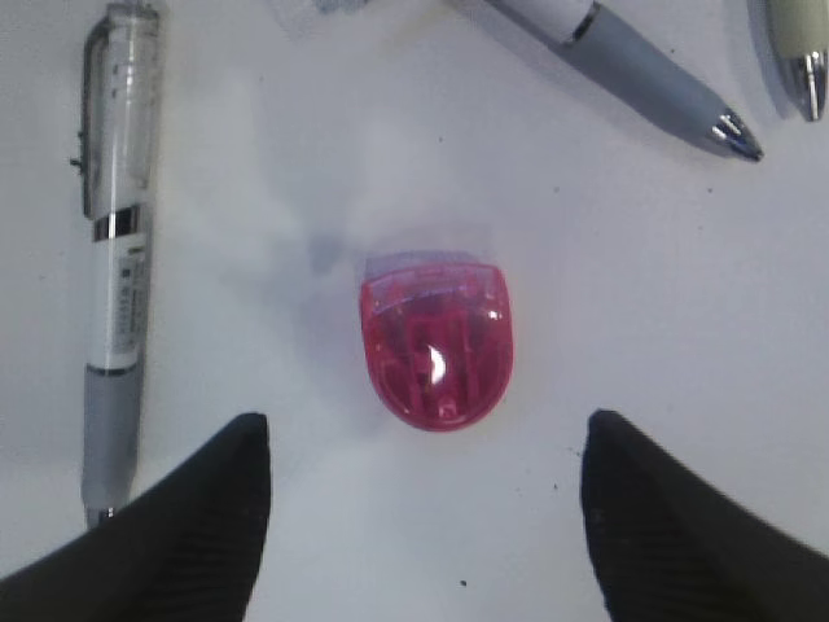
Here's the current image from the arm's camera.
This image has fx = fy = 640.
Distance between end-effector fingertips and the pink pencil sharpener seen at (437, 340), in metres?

0.038

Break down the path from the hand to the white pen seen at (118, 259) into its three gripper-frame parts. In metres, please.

left: 0.073, up: 0.025, forward: 0.042

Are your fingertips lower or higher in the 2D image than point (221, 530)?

higher

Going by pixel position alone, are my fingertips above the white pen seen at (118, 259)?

no

